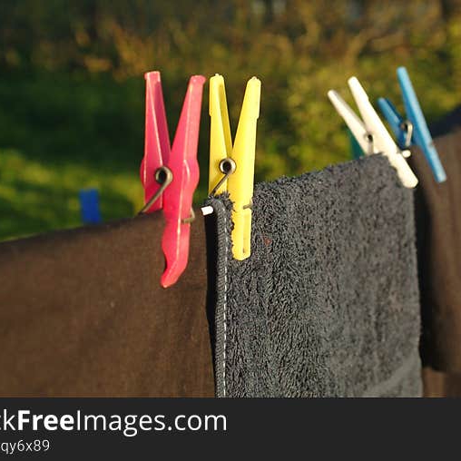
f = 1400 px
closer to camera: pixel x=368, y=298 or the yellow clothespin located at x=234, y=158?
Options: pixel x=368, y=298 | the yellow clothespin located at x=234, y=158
the yellow clothespin located at x=234, y=158
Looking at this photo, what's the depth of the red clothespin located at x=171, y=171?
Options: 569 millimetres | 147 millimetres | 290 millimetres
569 millimetres
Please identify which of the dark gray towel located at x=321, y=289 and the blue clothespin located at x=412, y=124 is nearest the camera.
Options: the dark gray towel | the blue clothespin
the dark gray towel
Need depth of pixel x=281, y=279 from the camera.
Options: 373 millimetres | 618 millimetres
618 millimetres
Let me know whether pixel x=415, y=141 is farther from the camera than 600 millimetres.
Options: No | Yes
Yes
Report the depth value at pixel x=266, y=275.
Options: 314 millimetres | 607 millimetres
607 millimetres
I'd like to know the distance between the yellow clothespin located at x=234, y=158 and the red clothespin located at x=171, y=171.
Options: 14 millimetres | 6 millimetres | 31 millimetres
31 millimetres
